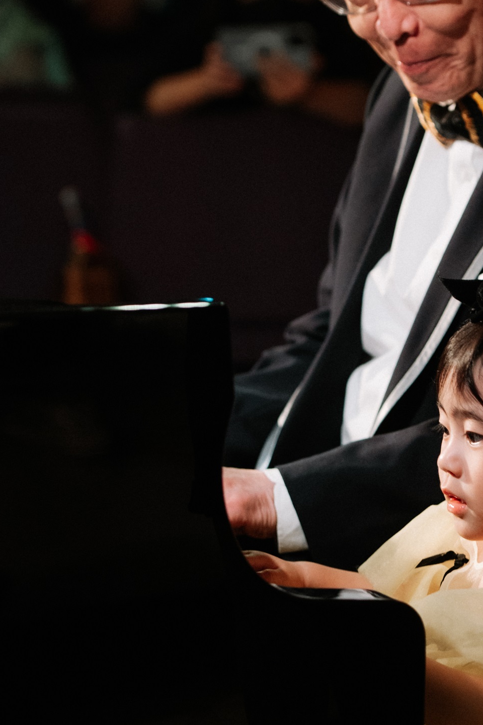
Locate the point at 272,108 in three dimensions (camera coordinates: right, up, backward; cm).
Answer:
(7, 61, -765)

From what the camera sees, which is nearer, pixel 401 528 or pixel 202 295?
pixel 401 528

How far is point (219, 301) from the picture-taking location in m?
2.14

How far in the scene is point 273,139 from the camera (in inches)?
300

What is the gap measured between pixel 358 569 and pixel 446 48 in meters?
0.58

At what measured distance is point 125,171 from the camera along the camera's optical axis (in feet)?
25.5

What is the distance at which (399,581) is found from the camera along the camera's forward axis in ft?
10.1

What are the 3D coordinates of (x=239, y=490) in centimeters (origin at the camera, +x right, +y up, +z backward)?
(0, -13, -335)

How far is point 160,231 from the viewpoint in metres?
7.75

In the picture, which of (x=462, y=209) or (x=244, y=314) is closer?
(x=462, y=209)

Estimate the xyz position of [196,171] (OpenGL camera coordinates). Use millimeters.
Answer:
(-107, 460, -7688)

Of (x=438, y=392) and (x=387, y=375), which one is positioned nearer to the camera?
(x=438, y=392)

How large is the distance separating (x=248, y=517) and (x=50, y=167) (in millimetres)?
4679

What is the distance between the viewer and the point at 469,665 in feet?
8.70

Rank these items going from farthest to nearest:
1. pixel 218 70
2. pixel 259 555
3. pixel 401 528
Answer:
1. pixel 218 70
2. pixel 401 528
3. pixel 259 555

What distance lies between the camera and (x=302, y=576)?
282cm

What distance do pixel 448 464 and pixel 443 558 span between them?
0.62 feet

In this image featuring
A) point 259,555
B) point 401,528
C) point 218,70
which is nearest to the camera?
point 259,555

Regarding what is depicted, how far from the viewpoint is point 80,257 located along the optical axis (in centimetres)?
729

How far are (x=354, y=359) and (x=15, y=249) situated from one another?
4.29 meters

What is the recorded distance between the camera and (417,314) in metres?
3.49

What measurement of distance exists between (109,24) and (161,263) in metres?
1.31

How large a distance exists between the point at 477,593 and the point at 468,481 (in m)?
0.20
